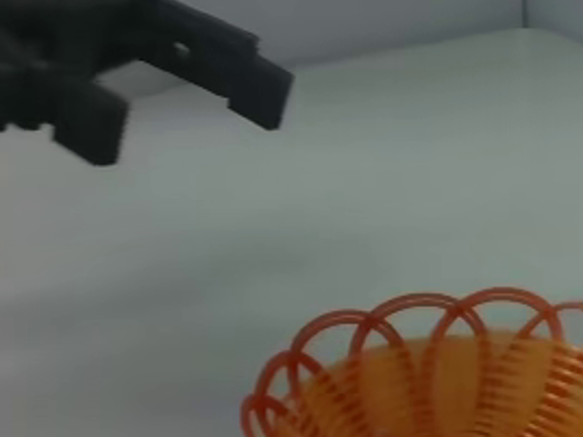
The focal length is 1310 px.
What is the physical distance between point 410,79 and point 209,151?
168mm

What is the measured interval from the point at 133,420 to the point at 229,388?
0.121 feet

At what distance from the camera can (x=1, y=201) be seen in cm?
73.4

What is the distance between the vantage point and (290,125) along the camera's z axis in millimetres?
807

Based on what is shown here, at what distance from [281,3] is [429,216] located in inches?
13.05

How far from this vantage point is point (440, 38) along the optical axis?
3.165ft

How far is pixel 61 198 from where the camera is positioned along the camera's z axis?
2.369 feet

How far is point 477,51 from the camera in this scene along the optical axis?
0.93 meters

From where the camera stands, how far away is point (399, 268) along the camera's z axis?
579mm

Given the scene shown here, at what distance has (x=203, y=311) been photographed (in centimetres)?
56.2

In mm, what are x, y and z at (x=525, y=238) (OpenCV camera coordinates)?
(106, 9, 593)

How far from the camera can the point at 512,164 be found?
2.275 ft

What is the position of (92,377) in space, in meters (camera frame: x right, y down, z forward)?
(-0.076, 0.061, 0.517)

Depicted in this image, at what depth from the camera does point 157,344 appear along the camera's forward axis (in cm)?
53.7

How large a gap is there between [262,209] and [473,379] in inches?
10.35

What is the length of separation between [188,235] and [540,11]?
1.358 feet

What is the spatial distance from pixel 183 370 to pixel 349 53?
1.572 ft

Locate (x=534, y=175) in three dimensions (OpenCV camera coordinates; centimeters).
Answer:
(12.4, -2.3, 67.1)

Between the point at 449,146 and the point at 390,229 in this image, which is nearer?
the point at 390,229
